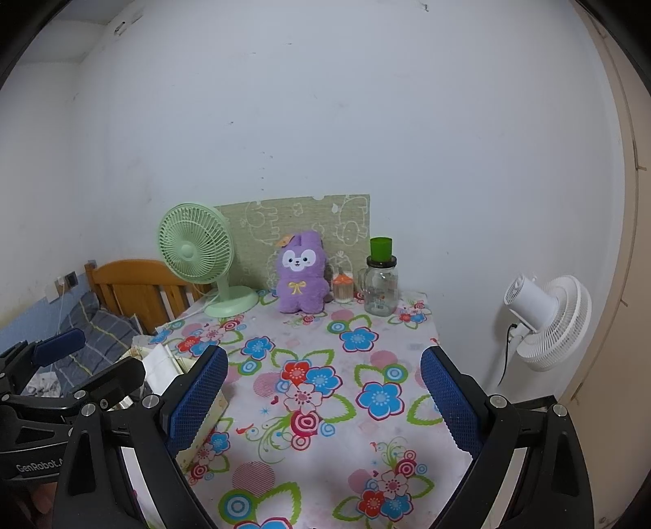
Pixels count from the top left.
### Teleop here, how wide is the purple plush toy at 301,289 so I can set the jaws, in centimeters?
Approximately 12.3 cm.

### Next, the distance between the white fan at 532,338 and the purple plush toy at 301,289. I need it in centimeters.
About 66.7 cm.

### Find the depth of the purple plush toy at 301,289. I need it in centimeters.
Estimated at 63.3 cm.

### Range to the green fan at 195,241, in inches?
I'd say 20.9 in.

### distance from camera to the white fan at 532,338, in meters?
That's 0.506 m.

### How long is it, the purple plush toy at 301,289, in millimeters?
I make the purple plush toy at 301,289 about 222 mm.

